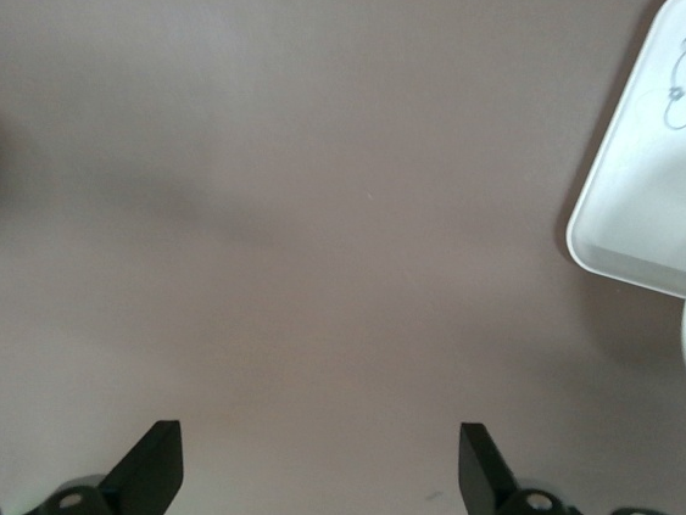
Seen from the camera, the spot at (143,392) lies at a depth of 19.4 inches.
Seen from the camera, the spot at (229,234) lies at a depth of 17.0 inches.
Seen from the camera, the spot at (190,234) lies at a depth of 17.2 inches.
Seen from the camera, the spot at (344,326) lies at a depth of 17.4 inches.
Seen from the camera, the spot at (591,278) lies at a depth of 15.6 inches.
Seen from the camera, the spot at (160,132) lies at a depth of 16.4 inches.
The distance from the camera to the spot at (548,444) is 17.5 inches.
